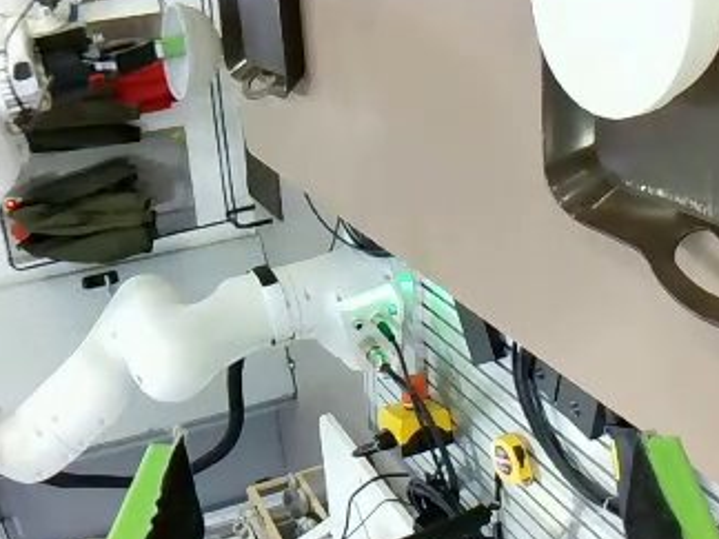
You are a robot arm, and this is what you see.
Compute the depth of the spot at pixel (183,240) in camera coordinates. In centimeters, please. Depth: 472.2 cm.
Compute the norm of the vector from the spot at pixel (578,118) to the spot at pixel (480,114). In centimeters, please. 13.2 cm or so.
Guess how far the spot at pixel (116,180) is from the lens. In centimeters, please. Somewhere near 425.7 cm.
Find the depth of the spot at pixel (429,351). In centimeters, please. I'd say 110.4 cm.
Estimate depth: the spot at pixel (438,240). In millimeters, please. About 677 mm.
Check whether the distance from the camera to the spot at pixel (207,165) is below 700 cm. yes
